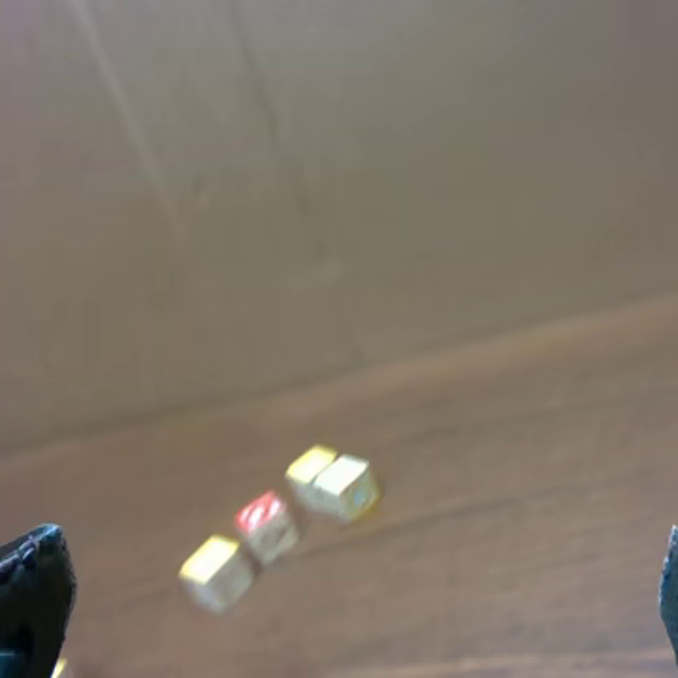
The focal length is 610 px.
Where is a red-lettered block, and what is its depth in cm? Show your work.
Pixel: (266, 526)
Edge pixels: (252, 504), (283, 551)
Size in the image = √((283 − 252)² + (551 − 504)²) = 56 px
Real size ≈ 3.9 cm
Distance from the camera = focal length × real size ÷ size in the image = 610 × 3.9 ÷ 56 = 42.5 cm
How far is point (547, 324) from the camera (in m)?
0.60
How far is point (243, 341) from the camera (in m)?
0.68
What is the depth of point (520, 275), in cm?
59.0
